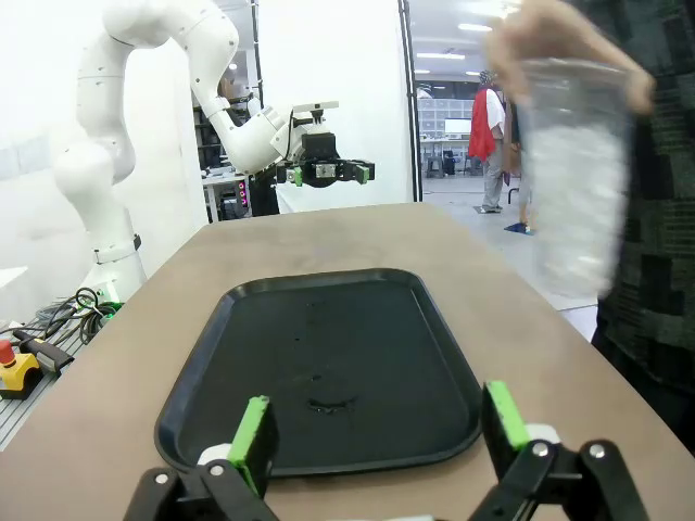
What's the camera depth reading for the surface at [409, 371]?
a. 199 mm b. 825 mm c. 320 mm d. 514 mm
Answer:
c
Measure the surface at [101, 296] to the surface at [329, 269], straight line.
a. 285 mm b. 542 mm
Answer:
b
Camera-to-surface at [198, 58] range?
a. 1291 mm b. 642 mm c. 319 mm
Answer:
b
Of the two, the surface at [496, 215] and the surface at [329, 269], which is closest to the camera?
a. the surface at [496, 215] b. the surface at [329, 269]
Answer:
b
For the surface at [203, 17] and the surface at [367, 38], which is farther from the camera?
a. the surface at [203, 17] b. the surface at [367, 38]
Answer:
b
I'd like the distance from the camera to the surface at [101, 296].
a. 371 mm b. 756 mm c. 1543 mm
Answer:
b
How far is the surface at [496, 215] from the surface at [198, 58]?
a. 4030 mm b. 2064 mm
Answer:
a
